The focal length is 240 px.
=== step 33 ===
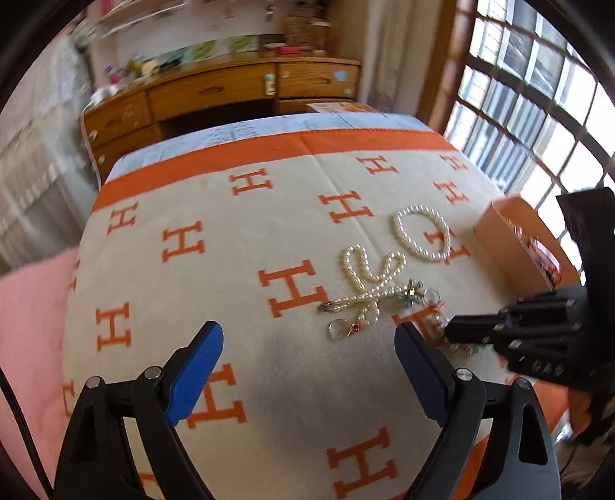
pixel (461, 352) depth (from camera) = 6.3 inches
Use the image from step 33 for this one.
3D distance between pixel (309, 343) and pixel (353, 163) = 9.5 inches
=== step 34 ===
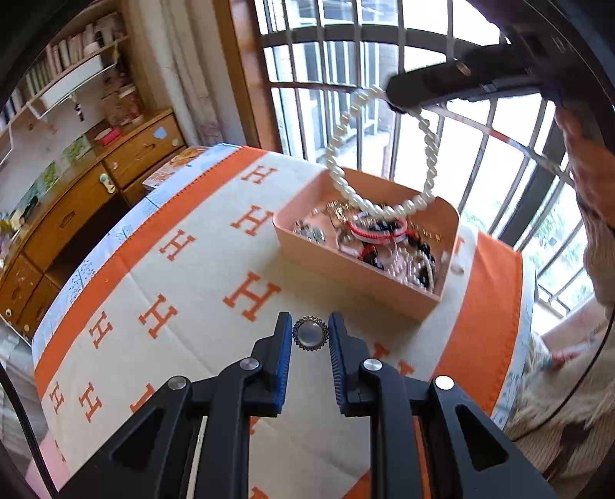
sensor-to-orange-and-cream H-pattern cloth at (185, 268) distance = 10.6 inches
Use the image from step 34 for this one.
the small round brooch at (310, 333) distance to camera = 4.5 inches
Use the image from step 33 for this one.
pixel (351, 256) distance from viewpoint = 8.3 inches
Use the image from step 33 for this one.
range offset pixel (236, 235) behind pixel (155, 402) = 6.5 inches
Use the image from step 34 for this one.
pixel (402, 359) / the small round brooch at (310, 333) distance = 4.7 inches
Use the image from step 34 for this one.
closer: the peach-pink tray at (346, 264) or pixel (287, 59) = the peach-pink tray at (346, 264)
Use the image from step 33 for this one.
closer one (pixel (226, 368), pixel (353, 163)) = pixel (226, 368)
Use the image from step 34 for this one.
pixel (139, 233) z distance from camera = 12.8 inches
